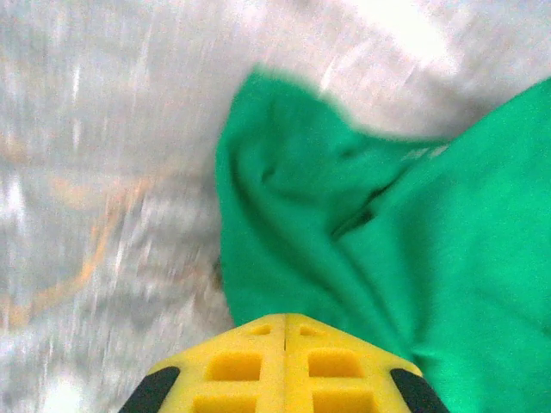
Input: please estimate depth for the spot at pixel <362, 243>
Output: 13 cm
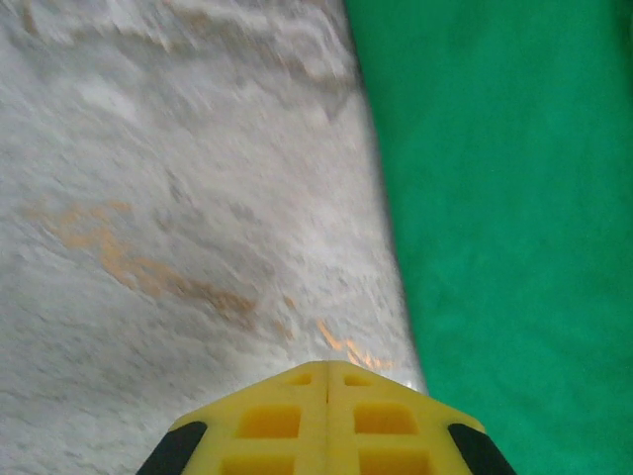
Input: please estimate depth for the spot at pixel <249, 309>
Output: 12 cm
